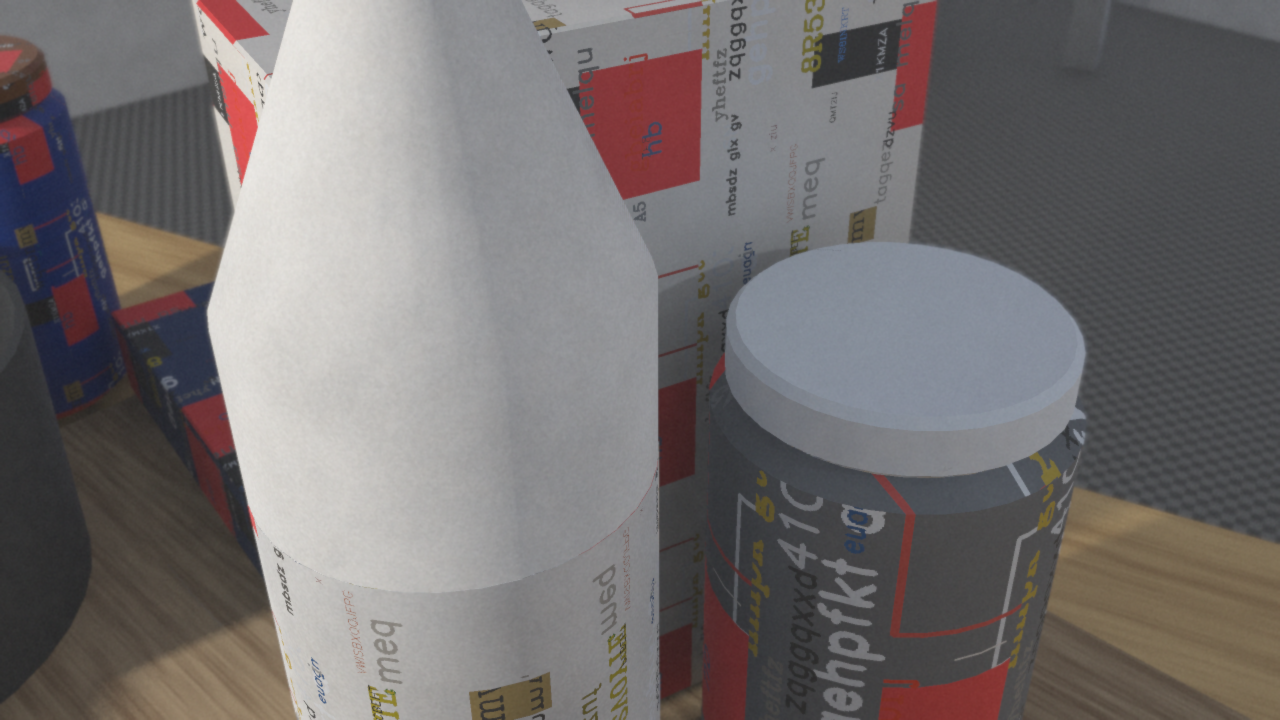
How far is the jar seen at column 886, row 486 from me, looking through this camera, in centimetres? Answer: 25.3
which is nearer, pixel column 55, row 160 or pixel column 700, row 521 Answer: pixel column 700, row 521
Answer this for the image: pixel column 934, row 299 closer to the camera than pixel column 84, row 146? Answer: yes
Estimate the distance from the camera to pixel column 273, row 631. Answer in centimetres. Answer: 40.7
